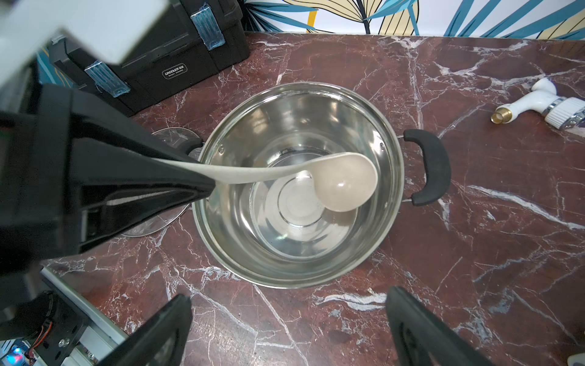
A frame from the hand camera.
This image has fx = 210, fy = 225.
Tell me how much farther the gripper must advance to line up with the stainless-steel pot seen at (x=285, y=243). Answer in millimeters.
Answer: 192 mm
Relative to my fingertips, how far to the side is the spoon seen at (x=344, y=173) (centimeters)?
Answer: 7.4 cm to the right
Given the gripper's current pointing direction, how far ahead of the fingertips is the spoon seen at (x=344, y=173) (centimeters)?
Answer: 18.6 cm
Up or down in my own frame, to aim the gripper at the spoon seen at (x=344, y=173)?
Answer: down
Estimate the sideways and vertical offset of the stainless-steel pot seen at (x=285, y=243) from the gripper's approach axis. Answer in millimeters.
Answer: 5 mm to the left, 146 mm down
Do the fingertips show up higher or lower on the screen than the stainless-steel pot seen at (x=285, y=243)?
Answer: lower
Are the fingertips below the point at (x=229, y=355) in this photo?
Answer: no
